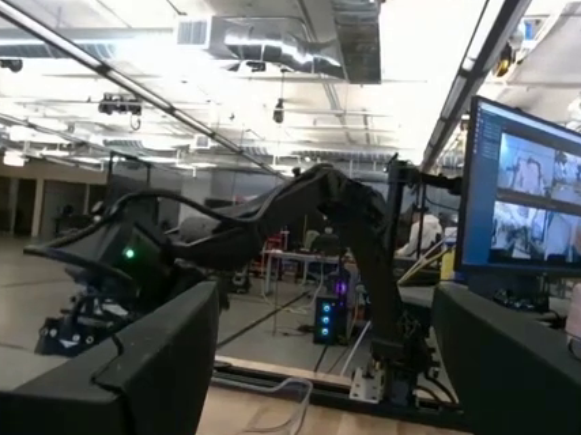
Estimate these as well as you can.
The surface at x=21, y=143 or the surface at x=172, y=49, farther from camera?
surface at x=21, y=143
Give the depth of the surface at x=53, y=283 relative to the camera. In m, please. Just the number.
3.89
Looking at this photo, is the surface at x=173, y=38 farther from the camera than the surface at x=474, y=248?
Yes.
